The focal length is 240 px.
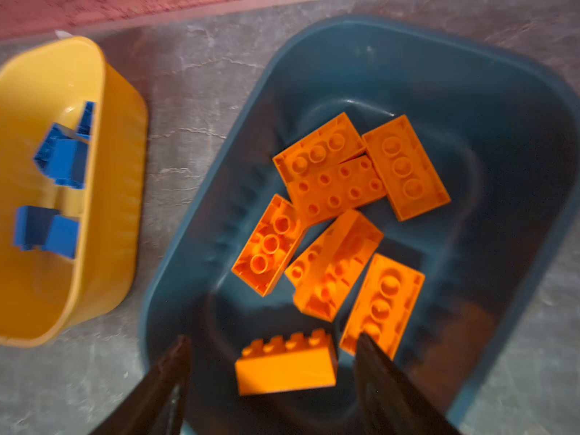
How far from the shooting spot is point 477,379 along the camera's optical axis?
11.1 cm

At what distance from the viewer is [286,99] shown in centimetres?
17.8

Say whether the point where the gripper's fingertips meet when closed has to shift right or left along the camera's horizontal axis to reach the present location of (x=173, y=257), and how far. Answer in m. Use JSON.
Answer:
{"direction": "left", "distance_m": 0.066}

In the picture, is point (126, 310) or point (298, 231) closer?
point (298, 231)

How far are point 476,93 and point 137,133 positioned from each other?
266 mm

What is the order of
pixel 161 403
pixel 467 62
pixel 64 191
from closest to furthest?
1. pixel 161 403
2. pixel 467 62
3. pixel 64 191

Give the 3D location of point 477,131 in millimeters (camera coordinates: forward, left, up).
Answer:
(163, -117, 51)

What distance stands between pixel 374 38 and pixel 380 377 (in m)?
0.161

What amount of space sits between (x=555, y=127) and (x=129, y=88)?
303 mm

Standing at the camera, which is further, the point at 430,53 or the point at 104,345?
the point at 104,345

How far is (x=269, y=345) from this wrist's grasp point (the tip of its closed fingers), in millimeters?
81

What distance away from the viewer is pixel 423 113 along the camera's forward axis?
178mm

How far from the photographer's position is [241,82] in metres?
0.231

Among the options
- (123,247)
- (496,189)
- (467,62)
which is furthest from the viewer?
(123,247)

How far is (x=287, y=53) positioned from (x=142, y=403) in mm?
172

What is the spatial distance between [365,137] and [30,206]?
33.3cm

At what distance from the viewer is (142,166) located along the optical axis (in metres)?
0.233

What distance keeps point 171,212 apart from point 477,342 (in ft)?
0.775

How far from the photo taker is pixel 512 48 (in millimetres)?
185

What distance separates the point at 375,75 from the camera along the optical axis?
0.170m

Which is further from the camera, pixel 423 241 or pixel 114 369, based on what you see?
pixel 114 369

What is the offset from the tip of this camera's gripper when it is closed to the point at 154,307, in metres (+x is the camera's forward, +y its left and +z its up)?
(0.058, 0.079, -0.007)

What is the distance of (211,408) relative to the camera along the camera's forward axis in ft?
0.502

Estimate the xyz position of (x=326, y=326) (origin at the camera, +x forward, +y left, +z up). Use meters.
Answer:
(0.187, -0.026, -0.076)

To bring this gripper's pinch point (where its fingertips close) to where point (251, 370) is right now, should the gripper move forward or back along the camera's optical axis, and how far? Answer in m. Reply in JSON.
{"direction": "forward", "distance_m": 0.069}

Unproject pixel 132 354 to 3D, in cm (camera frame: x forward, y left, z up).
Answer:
(22.1, 14.9, -12.1)

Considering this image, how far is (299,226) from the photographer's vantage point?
17.9 cm
